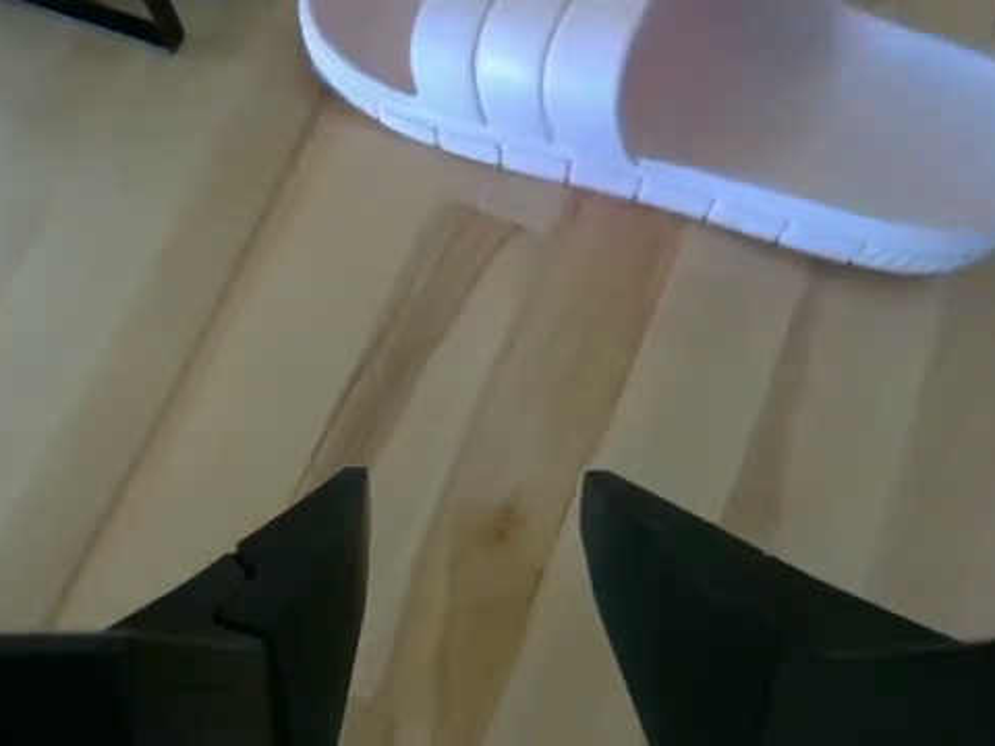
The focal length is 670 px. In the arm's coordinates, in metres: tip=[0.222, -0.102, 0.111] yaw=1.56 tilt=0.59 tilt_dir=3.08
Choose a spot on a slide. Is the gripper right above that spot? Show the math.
Slide: pixel (683, 104)
Going straight down, the gripper lands at: (436, 522)
Offset right in the picture ≈ 0.087 m
Offset up in the picture ≈ 0.142 m
Picture right, in the arm's axes = (cos(yaw), sin(yaw)) = (cos(1.56), sin(1.56)) = (0.011, 1.000)
Picture up, in the arm's axes = (-sin(yaw), cos(yaw)) = (-1.000, 0.011)
Move = offset right * picture right + offset up * picture up = 0.087 * (0.011, 1.000) + 0.142 * (-1.000, 0.011) = (-0.141, 0.089) m
Target = tip + move = (0.222, -0.102) + (-0.141, 0.089) = (0.081, -0.013) m
Length of the move = sqrt((-0.141)^2 + 0.089^2) = 0.167 m
Lined up (within 0.02 m)? 0.167 >= 0.02, so no
